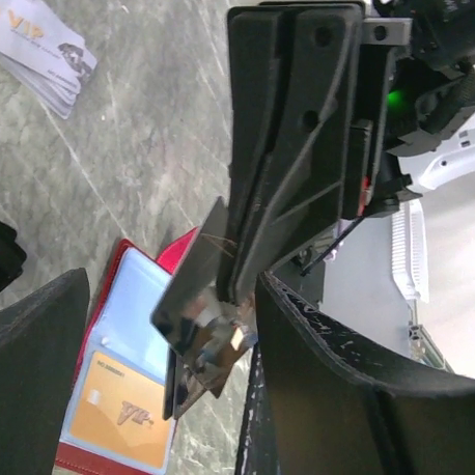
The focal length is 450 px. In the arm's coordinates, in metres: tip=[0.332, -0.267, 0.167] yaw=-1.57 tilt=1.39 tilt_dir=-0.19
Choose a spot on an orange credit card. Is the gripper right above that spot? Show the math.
Orange credit card: pixel (117, 422)
Where the gripper would land: (170, 281)
Offset right in the picture ≈ 0.105 m (measured in the arm's xy plane; from this camera angle, the point appears left of the landing spot)
Offset up in the picture ≈ -0.042 m
Picture right, in the arm's axes = (cos(yaw), sin(yaw)) = (cos(-1.57), sin(-1.57)) = (0.001, -1.000)
Picture up, in the arm's axes = (-sin(yaw), cos(yaw)) = (1.000, 0.001)
Move = offset right × picture right + offset up × picture up = 0.105 × (0.001, -1.000) + (-0.042) × (1.000, 0.001) = (-0.042, -0.105) m
New position = tip + move = (0.332, -0.267) + (-0.042, -0.105) = (0.290, -0.372) m
Length of the move = √((-0.042)² + (-0.105)²) = 0.113 m
Lined up (within 0.02 m)? 0.113 ≥ 0.02, so no
